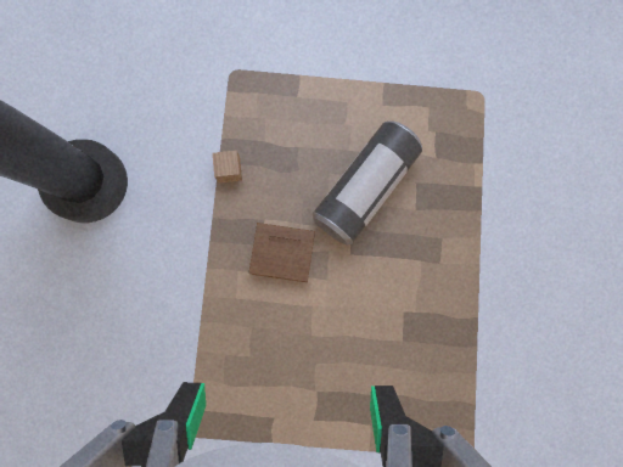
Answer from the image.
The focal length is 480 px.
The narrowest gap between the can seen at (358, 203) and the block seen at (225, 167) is 8.8 cm.
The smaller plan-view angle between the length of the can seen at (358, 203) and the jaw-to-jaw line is 53 degrees.
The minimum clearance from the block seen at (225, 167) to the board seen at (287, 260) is 5.4 cm.
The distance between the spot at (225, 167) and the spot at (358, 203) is 14.7 cm.
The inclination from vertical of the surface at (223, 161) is 90 degrees.
